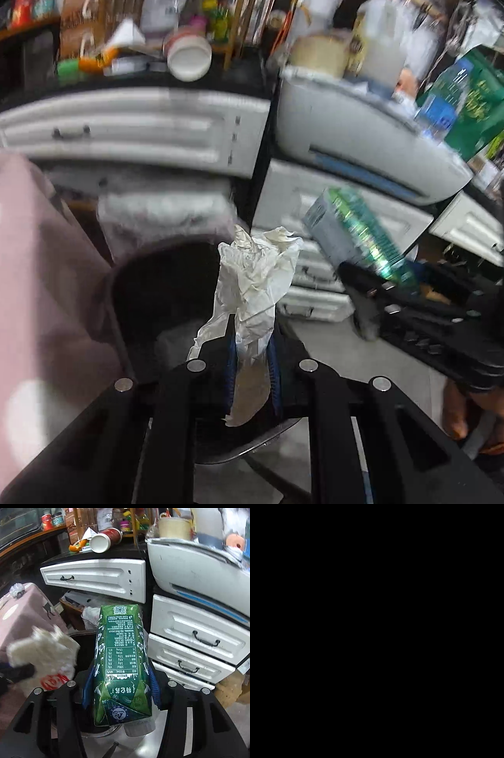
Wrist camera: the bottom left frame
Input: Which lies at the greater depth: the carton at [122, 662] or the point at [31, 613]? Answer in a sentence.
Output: The more distant is the point at [31, 613].
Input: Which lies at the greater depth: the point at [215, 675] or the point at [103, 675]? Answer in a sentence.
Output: The more distant is the point at [215, 675].
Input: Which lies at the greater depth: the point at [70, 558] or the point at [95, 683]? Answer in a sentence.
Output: The more distant is the point at [70, 558].
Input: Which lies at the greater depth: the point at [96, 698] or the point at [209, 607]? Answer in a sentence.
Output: The more distant is the point at [209, 607].
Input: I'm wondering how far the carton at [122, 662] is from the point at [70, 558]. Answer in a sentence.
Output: It comes to 54.5 cm.
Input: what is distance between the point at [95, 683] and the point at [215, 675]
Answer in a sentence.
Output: My estimate is 56.3 cm.
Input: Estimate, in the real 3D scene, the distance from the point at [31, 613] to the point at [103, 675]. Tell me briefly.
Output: Approximately 27.9 cm.
